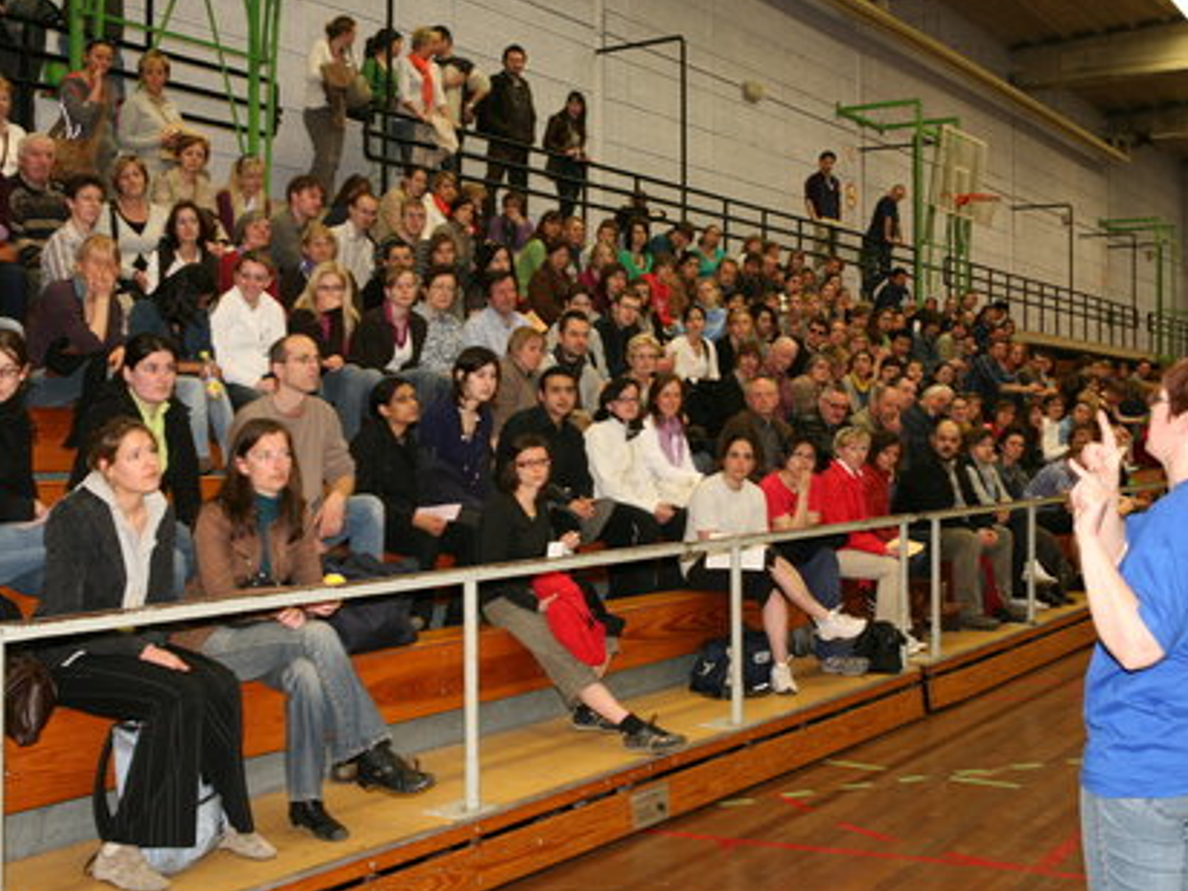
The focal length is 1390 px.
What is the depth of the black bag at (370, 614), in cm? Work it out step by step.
Edge pixels: (353, 552), (353, 655)
Physical span ≈ 31.8 cm
Apparent span = 655 - 552 = 103 px
Depth = focal length × physical span / apparent span = 1390 × 31.8 / 103 = 429.1 cm
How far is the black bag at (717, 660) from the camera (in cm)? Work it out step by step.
Edge pixels: (690, 668), (772, 667)
Physical span ≈ 32.9 cm
Apparent span = √((772 - 690)² + (668 - 667)²) = 82 px
Depth = focal length × physical span / apparent span = 1390 × 32.9 / 82 = 557.7 cm
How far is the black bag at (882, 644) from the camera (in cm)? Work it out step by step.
Edge pixels: (880, 621), (880, 673)
Physical span ≈ 23.0 cm
Apparent span = 673 - 621 = 52 px
Depth = focal length × physical span / apparent span = 1390 × 23.0 / 52 = 614.8 cm
